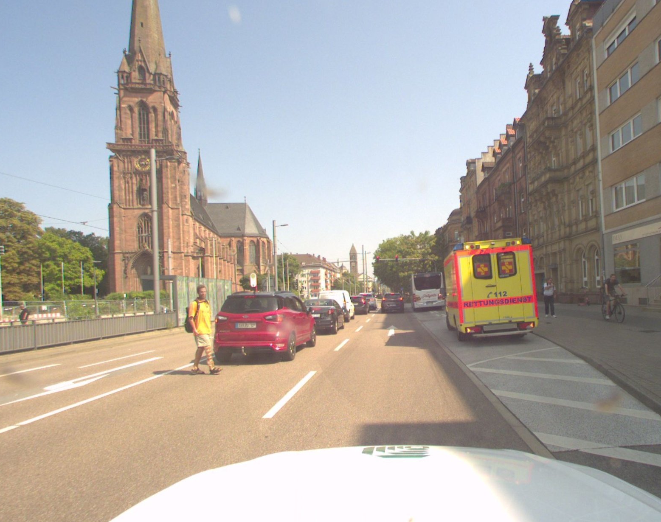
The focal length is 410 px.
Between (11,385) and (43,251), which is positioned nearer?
(11,385)

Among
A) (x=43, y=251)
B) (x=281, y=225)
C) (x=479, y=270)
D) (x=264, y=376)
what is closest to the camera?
(x=264, y=376)

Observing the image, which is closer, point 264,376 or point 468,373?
point 468,373

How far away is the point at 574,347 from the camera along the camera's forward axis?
8.22 m

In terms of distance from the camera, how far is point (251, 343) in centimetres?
904

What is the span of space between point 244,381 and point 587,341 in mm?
7719

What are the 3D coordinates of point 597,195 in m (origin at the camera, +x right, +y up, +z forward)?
(16.99, 4.18, 24.23)

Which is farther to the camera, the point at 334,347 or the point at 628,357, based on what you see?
the point at 334,347

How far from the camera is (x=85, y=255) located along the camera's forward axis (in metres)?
76.5

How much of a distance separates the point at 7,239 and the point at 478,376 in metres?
82.9

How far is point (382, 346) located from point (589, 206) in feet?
72.5

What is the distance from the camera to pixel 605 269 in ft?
75.8

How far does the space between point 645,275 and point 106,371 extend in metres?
23.3

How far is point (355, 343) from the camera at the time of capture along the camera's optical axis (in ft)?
41.1

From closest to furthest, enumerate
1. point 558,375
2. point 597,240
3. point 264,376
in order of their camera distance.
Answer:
1. point 558,375
2. point 264,376
3. point 597,240

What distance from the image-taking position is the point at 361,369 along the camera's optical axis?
796cm

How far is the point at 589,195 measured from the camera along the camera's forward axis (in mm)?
25571

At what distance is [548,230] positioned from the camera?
31.7 meters

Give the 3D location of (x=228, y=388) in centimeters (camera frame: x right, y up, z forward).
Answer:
(-160, -207, 692)

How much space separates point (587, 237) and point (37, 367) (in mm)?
28549

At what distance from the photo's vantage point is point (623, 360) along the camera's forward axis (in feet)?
20.4

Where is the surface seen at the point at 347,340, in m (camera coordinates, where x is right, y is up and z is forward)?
(0.65, -2.58, 13.36)

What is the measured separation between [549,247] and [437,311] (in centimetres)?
1110
